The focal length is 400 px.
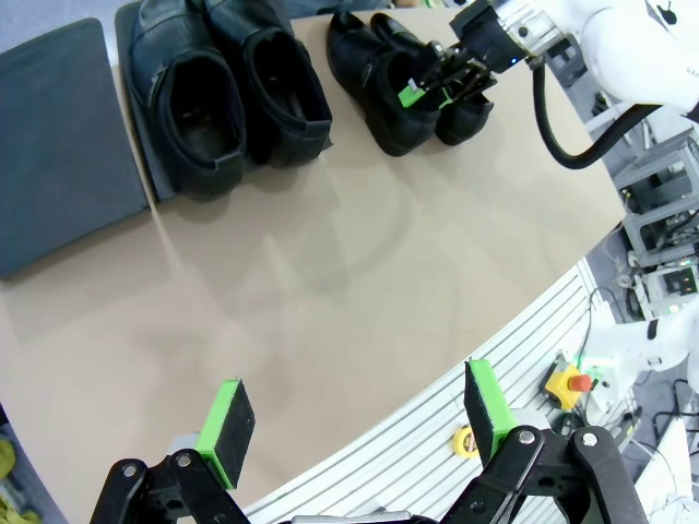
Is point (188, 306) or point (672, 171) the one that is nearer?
point (188, 306)

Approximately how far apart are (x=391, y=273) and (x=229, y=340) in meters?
0.23

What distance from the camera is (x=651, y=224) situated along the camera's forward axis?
2.09 meters

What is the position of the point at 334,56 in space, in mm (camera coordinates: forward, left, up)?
(549, 28, 325)

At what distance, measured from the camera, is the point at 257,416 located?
0.43m

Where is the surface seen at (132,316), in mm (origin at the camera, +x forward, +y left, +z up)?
(397, 248, -54)

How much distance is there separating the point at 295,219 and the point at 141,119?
0.739ft

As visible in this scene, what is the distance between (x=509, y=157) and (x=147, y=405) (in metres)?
0.69

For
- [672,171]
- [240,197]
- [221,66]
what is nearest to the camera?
[221,66]

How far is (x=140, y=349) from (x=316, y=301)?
0.717ft

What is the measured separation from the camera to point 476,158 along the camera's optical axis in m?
0.63

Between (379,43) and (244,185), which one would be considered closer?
(244,185)

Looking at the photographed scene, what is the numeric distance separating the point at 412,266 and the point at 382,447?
0.31 metres

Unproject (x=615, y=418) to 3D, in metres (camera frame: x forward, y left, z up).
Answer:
(0.832, -0.695, -0.399)

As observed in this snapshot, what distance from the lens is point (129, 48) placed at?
1.103ft

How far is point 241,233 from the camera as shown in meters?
0.47

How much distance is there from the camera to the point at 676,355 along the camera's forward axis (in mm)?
595

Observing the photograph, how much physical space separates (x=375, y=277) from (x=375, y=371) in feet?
0.40

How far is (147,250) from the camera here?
418 mm

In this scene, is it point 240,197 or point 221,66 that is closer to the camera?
point 221,66

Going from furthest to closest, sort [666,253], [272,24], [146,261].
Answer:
1. [666,253]
2. [146,261]
3. [272,24]

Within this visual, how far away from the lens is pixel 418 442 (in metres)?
0.64

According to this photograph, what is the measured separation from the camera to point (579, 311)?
848 millimetres
